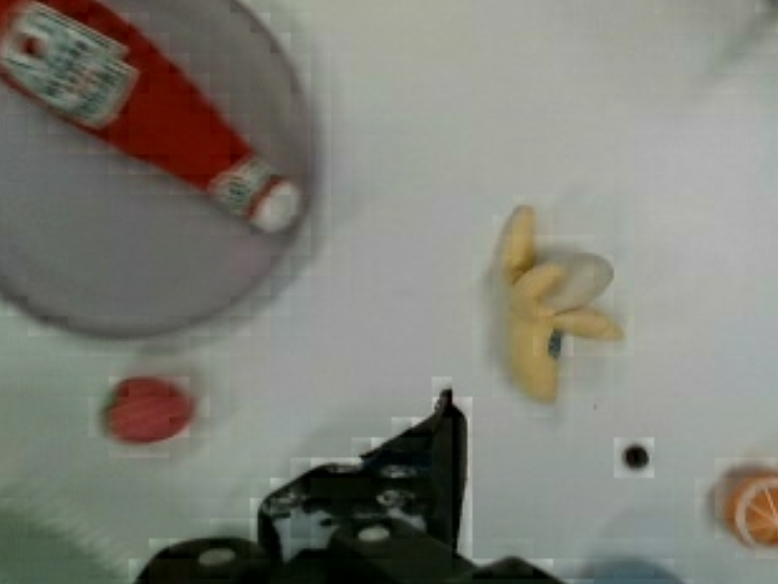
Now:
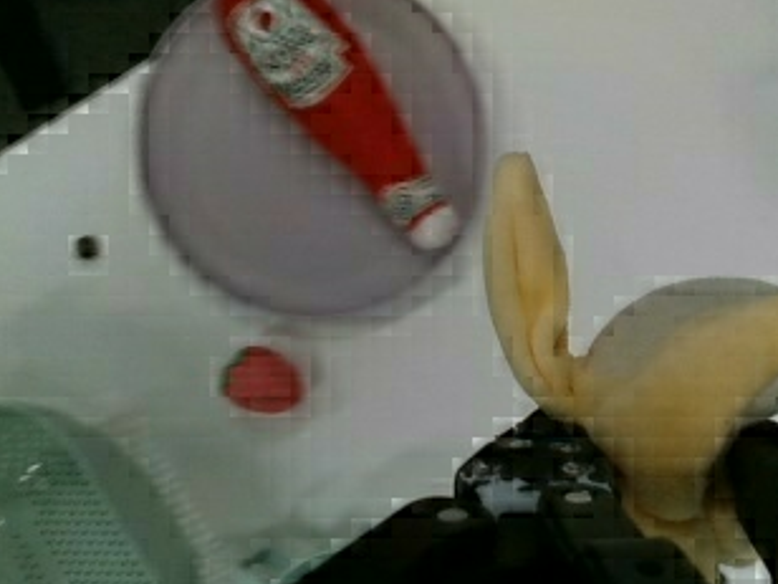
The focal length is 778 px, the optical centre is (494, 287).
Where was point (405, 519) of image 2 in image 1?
on the gripper
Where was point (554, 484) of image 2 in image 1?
on the gripper
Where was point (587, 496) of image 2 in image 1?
on the gripper
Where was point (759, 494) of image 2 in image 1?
on the gripper
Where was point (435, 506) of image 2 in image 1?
on the gripper
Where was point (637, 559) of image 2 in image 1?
on the gripper
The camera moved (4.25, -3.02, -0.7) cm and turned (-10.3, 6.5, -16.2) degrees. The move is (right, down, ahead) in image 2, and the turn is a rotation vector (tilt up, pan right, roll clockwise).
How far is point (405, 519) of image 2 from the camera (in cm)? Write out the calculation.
In image 1: it moves with the camera, so can't triangulate
Estimated depth ≈ 10.6 cm
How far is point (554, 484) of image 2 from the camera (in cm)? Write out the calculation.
In image 1: it moves with the camera, so can't triangulate
Estimated depth ≈ 11.8 cm
